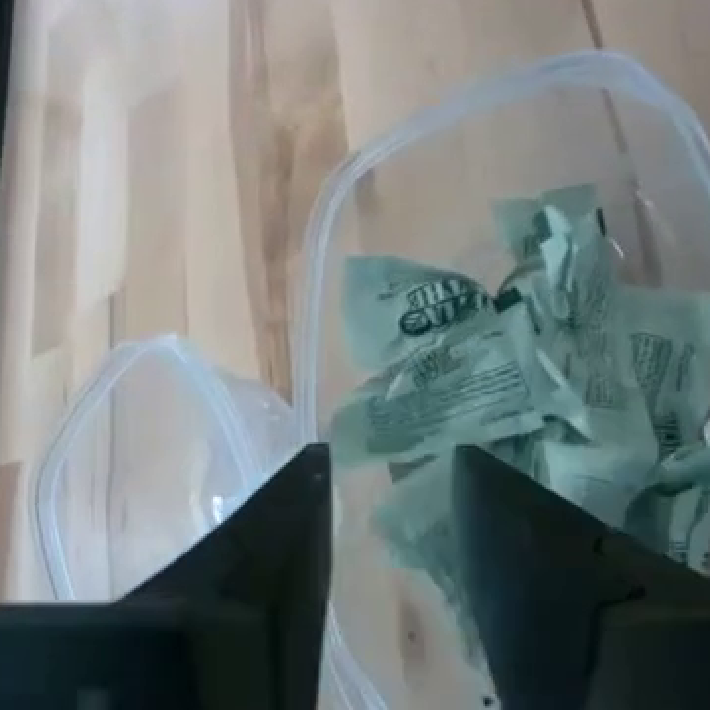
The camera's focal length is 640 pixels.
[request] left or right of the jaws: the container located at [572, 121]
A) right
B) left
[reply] A
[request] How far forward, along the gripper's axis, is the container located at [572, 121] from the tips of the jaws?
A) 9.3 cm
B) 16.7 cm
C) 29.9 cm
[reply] A
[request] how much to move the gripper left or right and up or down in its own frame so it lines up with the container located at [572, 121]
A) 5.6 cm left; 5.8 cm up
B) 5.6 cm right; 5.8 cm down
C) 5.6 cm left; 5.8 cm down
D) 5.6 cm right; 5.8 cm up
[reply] D
